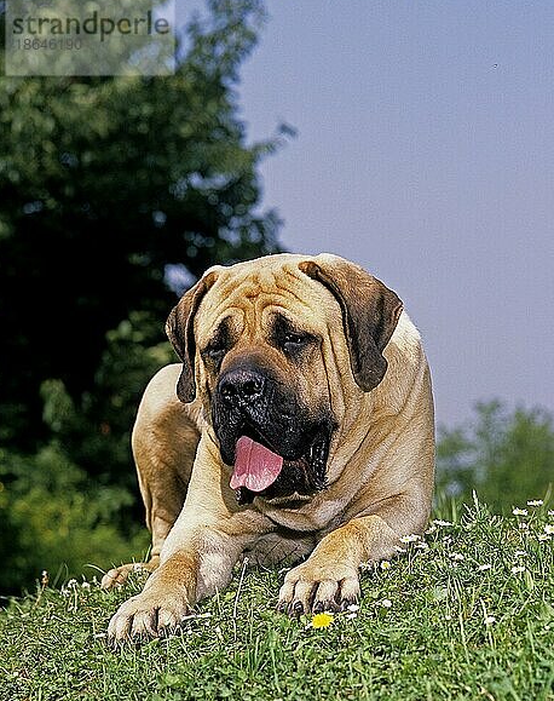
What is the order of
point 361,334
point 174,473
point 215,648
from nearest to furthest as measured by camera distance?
1. point 215,648
2. point 361,334
3. point 174,473

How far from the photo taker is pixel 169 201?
13.1 meters

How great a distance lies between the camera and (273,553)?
456 centimetres

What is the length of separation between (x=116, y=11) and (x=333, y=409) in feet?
30.3

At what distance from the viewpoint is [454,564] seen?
3.87 metres

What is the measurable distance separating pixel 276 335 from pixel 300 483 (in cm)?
58

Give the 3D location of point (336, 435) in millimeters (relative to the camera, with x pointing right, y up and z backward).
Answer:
(228, -323, -4148)

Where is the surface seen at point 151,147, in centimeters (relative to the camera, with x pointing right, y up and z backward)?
(-145, 235, -1257)

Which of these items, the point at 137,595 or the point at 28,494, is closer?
the point at 137,595

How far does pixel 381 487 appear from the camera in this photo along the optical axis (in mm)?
4374

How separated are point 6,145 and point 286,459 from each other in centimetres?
866

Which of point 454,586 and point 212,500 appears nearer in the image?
point 454,586

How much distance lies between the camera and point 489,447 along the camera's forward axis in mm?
20349

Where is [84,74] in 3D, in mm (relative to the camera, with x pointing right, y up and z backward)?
(-2113, 3021, -11918)

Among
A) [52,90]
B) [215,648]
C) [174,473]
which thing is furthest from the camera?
[52,90]

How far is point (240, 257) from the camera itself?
42.7 ft

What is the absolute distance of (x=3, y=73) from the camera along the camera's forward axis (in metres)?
11.6

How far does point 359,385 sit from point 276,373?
39cm

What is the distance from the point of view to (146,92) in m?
12.3

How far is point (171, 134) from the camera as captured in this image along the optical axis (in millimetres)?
12549

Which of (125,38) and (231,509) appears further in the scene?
(125,38)

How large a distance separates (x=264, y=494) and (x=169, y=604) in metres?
0.60

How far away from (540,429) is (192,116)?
10.7 m
